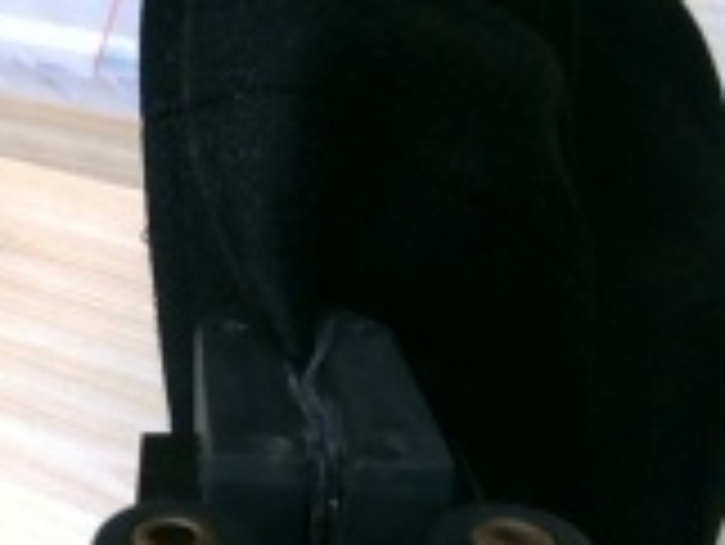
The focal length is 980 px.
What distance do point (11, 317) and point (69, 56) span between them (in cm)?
12.7

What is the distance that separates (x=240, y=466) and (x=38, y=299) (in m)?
0.388

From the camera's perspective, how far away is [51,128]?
452mm

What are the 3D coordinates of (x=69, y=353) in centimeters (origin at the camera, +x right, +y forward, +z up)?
(-13.5, 43.6, -3.7)

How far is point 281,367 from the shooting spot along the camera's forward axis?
0.105 m

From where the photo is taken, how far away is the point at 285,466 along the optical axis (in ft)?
0.271

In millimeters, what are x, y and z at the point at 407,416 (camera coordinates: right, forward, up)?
(4, 89, -13)

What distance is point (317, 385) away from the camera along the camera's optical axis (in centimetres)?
9.7

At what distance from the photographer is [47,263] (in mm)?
444

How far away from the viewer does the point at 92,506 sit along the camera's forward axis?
0.423 metres

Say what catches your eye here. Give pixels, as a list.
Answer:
- cloth (511,164)

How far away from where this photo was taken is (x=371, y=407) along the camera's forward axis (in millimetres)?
90

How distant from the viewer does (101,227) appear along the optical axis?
0.441 m

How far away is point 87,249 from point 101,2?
117mm

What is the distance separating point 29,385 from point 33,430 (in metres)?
0.021
